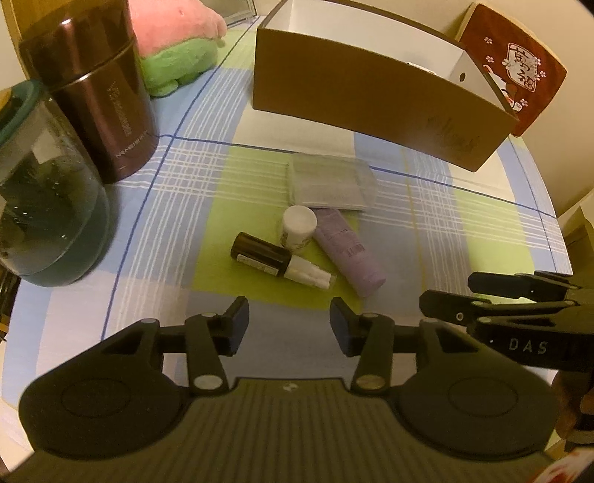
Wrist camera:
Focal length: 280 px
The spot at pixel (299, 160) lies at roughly 12 inches from the camera.
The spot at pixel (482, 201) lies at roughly 13 inches from the camera.
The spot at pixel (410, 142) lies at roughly 13 inches from the camera.
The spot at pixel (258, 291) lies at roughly 9 inches from the camera.
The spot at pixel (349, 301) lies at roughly 9 inches from the camera.
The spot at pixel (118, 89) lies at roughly 7 inches from the camera.
